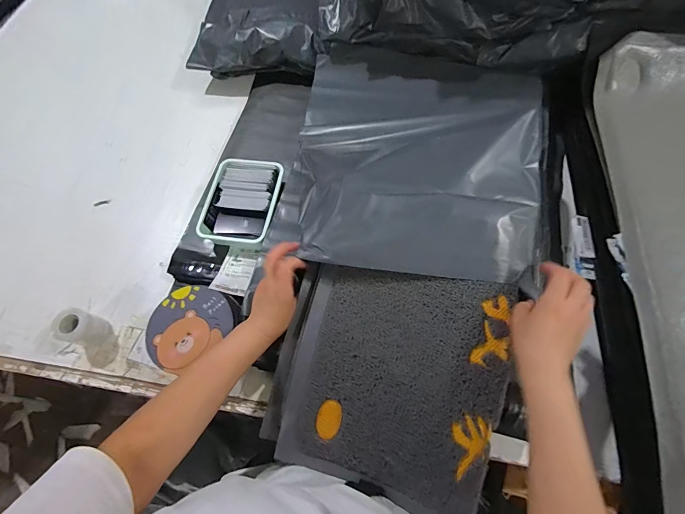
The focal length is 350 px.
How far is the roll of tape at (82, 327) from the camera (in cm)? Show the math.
Edges: (54, 319), (112, 333)
Actual size ≈ 9.9 cm
Size in pixels = √((112 − 54)² + (333 − 319)²) = 60 px
Depth = focal length × actual size / size in pixels = 350 × 9.9 / 60 = 57.8 cm
